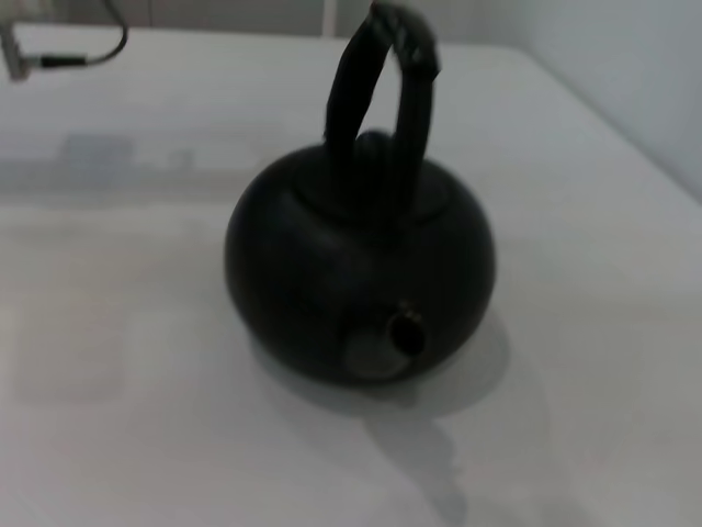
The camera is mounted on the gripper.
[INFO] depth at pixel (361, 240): 268 millimetres
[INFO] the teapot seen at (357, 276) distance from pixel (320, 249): 19 millimetres
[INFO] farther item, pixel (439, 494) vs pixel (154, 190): pixel (154, 190)
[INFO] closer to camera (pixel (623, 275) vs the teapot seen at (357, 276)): the teapot seen at (357, 276)
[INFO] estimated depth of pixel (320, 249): 272 millimetres
